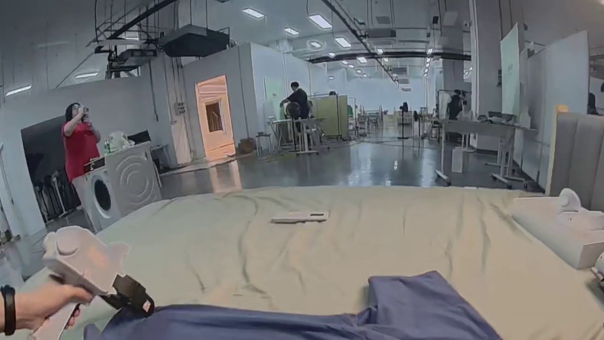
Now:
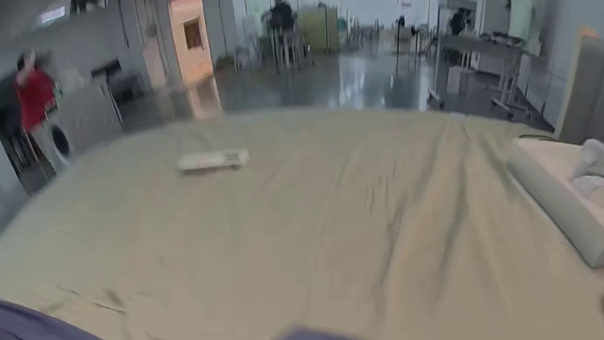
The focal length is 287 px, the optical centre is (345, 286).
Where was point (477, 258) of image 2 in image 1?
[502, 266]
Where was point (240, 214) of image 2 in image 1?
[342, 247]
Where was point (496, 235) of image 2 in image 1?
[511, 254]
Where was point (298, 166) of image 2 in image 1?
[371, 221]
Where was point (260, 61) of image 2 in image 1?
[279, 145]
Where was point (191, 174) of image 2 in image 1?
[281, 223]
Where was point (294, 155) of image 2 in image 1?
[364, 215]
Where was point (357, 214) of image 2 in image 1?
[423, 247]
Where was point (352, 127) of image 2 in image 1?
[398, 197]
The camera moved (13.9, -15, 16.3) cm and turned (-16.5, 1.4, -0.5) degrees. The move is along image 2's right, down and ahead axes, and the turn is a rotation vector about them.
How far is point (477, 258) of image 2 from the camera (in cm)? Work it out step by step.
Match in image 1: (502, 266)
Lens distortion: too large to triangulate
Estimated depth ≈ 33.0 cm
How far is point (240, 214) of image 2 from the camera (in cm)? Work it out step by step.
Match in image 1: (342, 247)
Lens distortion: too large to triangulate
Estimated depth ≈ 40.8 cm
